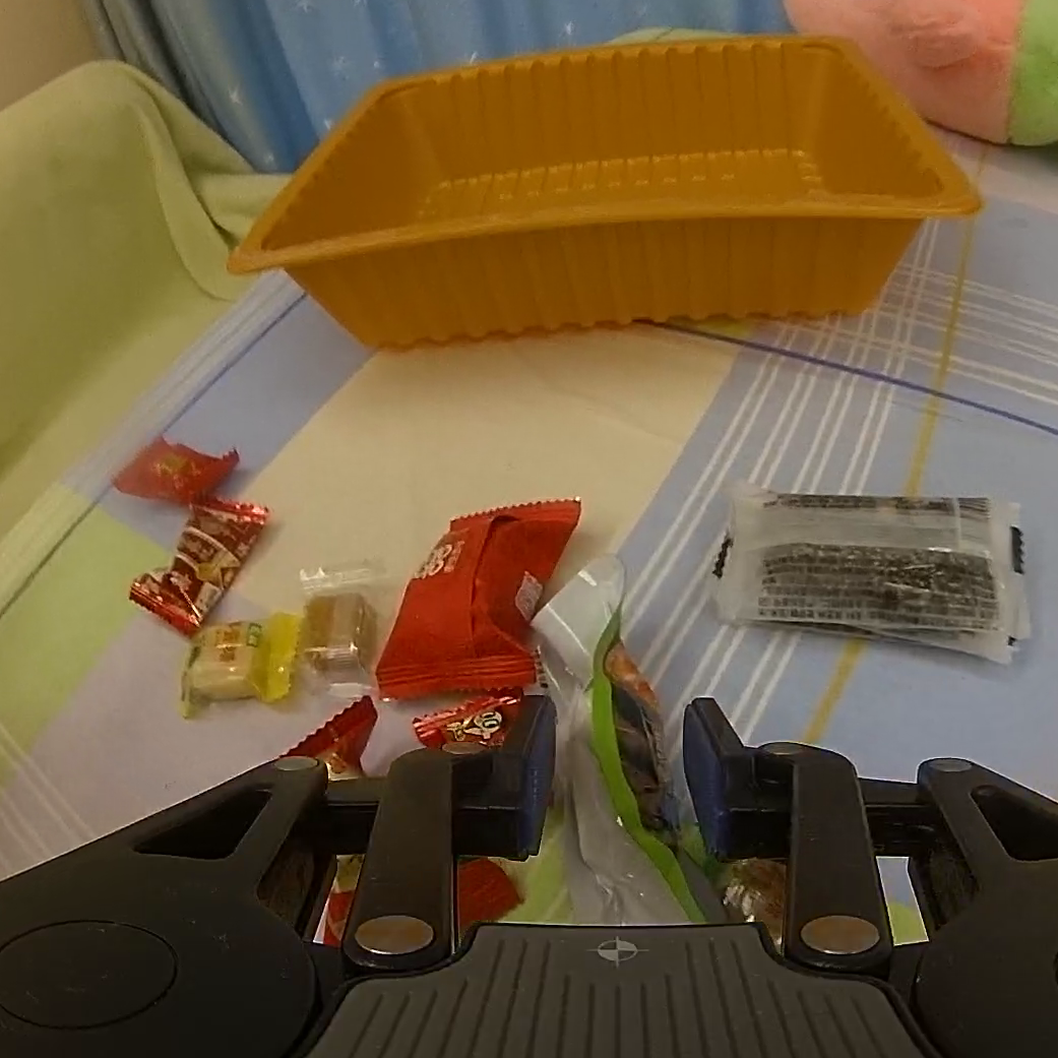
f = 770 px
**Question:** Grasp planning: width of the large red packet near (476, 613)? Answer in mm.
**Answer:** 36

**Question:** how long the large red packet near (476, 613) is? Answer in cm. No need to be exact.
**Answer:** 6

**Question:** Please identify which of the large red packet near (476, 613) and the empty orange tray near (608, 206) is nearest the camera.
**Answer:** large red packet

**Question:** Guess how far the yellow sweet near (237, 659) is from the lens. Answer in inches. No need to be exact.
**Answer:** 8

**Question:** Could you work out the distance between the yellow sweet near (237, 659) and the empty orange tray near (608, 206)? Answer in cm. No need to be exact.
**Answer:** 19

